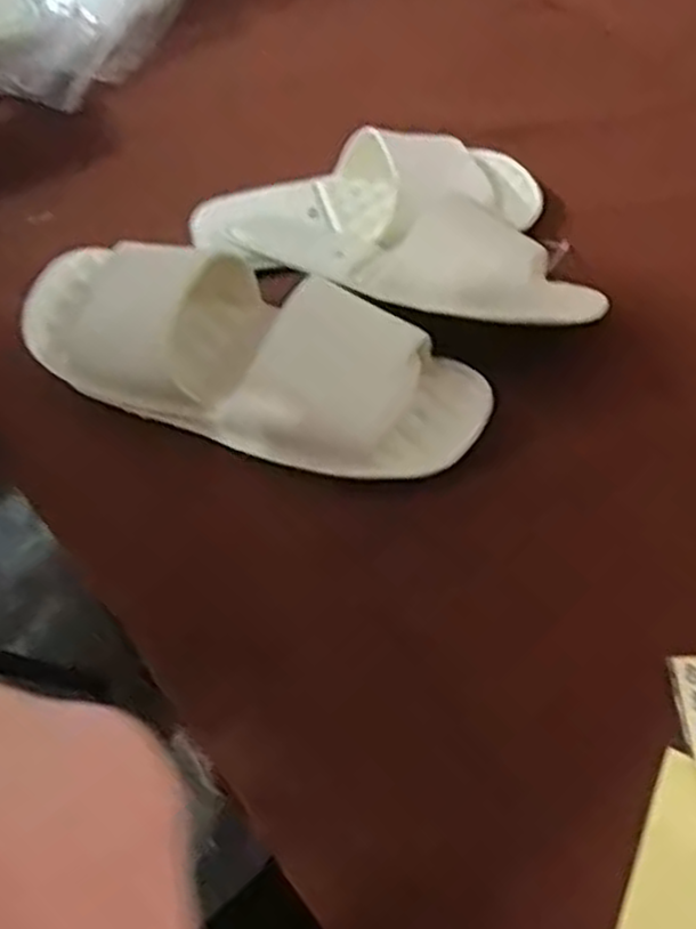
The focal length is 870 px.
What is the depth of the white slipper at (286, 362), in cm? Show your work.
Opposite edges: (30, 290), (485, 428)
Actual size parallel to the image plane ≈ 26.5 cm
Size in pixels = √((485 − 30)² + (428 − 290)²) = 475 px
Distance from the camera = focal length × actual size ÷ size in pixels = 870 × 26.5 ÷ 475 = 48.5 cm
